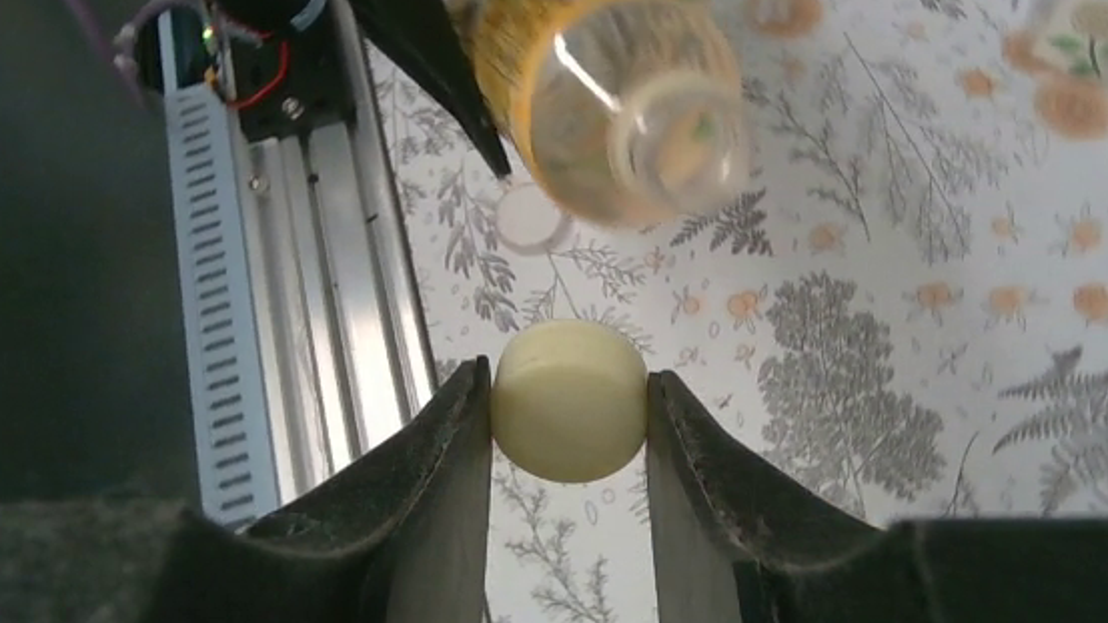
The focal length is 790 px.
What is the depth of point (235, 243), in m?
0.459
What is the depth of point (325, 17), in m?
0.503
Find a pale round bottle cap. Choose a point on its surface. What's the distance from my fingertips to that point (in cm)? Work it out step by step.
Where the fingertips would meet: pixel (573, 384), depth ≈ 14.9 cm
Pale round bottle cap: pixel (568, 401), depth ≈ 12.3 cm
Ahead = object depth - fingertip depth = 12.3 - 14.9 = -2.6 cm
Right of the fingertips ≈ -0.1 cm
Down from the fingertips ≈ -0.1 cm
Total distance = sqrt(ahead^2 + right^2 + down^2) = sqrt((-2.6)^2 + (-0.1)^2 + (-0.1)^2) = 2.6 cm
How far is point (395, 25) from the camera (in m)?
0.237
